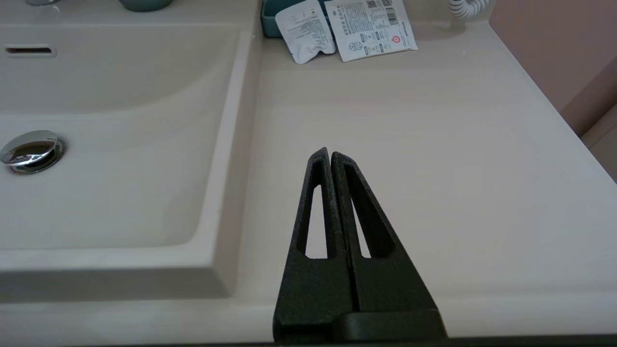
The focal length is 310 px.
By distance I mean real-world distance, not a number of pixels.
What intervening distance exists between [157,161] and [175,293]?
20.3 centimetres

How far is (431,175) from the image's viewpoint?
0.321 metres

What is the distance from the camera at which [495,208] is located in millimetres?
297

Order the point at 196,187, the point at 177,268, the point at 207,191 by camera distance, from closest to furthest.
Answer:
1. the point at 177,268
2. the point at 207,191
3. the point at 196,187

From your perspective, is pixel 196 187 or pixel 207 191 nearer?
pixel 207 191

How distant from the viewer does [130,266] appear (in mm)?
210

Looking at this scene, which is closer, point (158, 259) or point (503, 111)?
point (158, 259)

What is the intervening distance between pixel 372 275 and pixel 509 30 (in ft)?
2.162

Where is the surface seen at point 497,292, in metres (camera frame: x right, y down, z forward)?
(0.153, 0.096, 0.249)

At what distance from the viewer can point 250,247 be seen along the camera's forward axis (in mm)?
275

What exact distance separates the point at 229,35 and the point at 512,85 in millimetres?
385

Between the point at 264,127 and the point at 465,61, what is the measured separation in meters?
0.313

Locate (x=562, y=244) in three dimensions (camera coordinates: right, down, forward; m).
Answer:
(0.229, 0.062, 0.275)

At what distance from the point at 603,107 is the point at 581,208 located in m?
0.664

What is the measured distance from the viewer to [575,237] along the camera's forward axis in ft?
0.912

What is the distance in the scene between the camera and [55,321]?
241 mm

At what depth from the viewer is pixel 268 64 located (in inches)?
17.27

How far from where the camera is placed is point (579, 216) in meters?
0.292

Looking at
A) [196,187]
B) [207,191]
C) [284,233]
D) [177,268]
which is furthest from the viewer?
[196,187]

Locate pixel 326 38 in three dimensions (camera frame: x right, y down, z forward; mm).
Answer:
(25, -197, 443)

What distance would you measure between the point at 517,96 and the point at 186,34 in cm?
44.1

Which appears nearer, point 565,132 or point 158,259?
point 158,259

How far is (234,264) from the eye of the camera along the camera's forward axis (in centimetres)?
25.7
